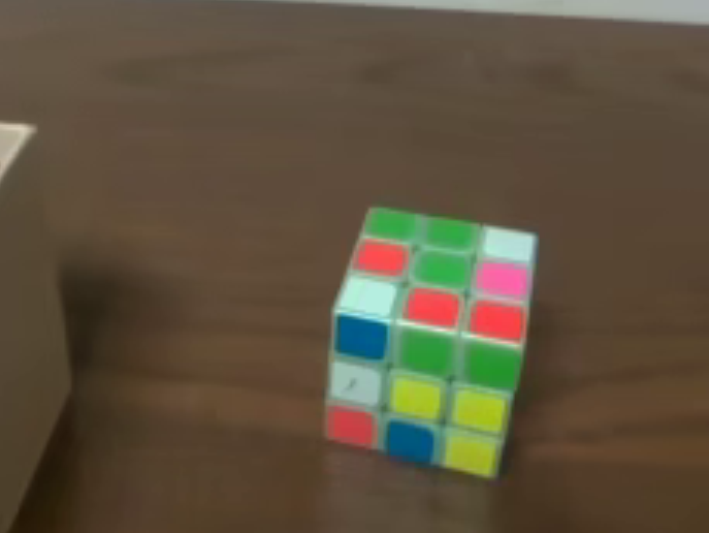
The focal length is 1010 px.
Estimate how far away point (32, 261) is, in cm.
28.5
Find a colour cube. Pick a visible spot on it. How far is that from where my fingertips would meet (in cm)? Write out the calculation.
Where the fingertips would meet: pixel (304, 517), depth: about 9.5 cm
Colour cube: pixel (428, 320), depth: about 28.4 cm
Forward = object depth - fingertip depth = 28.4 - 9.5 = 18.9 cm
Right of the fingertips: about 3.5 cm
Down from the fingertips: about 1.4 cm
Distance = sqrt(forward^2 + right^2 + down^2) = sqrt(18.9^2 + 3.5^2 + 1.4^2) = 19.3 cm
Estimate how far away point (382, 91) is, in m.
0.53
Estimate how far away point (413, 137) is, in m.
0.49
